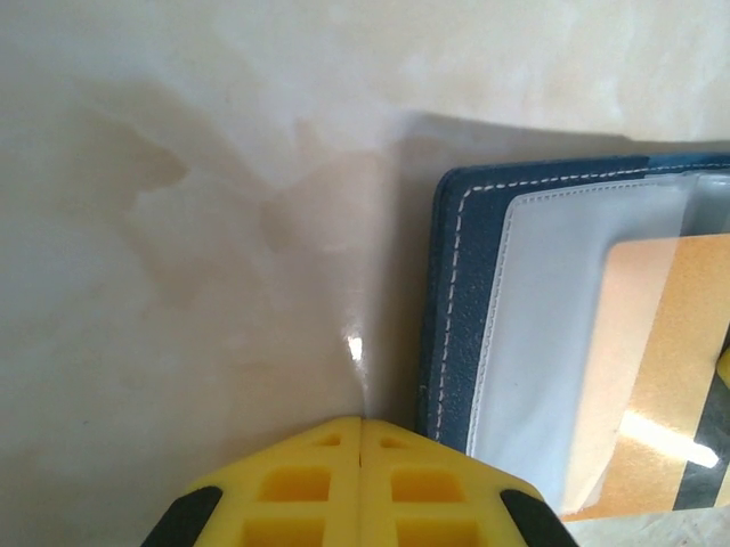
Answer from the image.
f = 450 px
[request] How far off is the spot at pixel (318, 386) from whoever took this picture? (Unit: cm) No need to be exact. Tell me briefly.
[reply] It's roughly 8 cm from the lens.
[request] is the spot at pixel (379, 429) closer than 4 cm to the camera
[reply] no
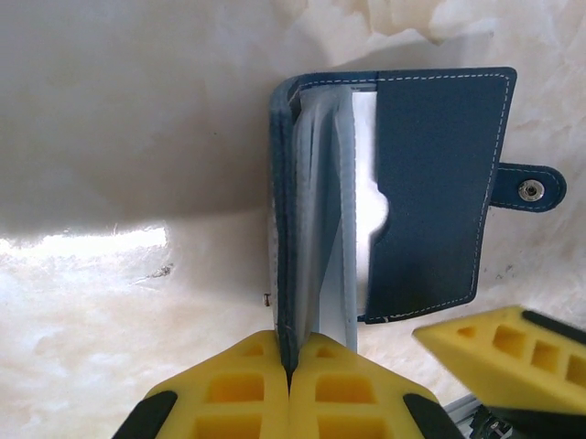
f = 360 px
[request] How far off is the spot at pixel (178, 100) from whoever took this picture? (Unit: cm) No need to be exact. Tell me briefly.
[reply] It's roughly 10 cm from the lens.
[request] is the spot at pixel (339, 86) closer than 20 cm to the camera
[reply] yes
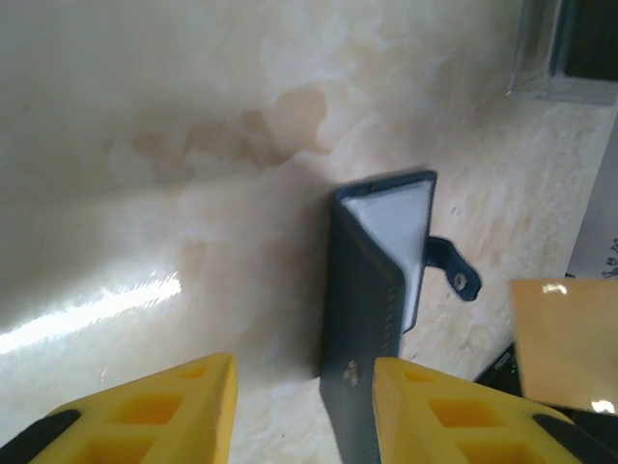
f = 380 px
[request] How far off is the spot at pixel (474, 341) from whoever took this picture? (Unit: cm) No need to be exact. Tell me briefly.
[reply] It's roughly 37 cm from the lens.
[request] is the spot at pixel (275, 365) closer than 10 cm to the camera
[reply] no
